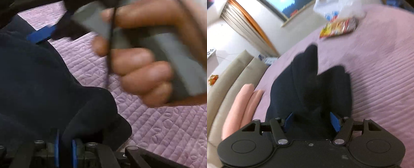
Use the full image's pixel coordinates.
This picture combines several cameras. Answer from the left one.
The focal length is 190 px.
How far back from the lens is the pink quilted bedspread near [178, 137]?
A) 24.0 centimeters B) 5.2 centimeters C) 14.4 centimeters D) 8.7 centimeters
A
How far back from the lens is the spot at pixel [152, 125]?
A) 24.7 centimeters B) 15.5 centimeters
A
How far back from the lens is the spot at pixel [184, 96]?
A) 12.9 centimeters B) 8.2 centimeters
A
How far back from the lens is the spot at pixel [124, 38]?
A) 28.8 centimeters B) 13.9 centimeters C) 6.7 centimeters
B
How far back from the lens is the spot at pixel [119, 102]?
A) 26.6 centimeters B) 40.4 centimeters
A
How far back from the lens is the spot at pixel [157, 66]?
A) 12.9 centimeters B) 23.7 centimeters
A
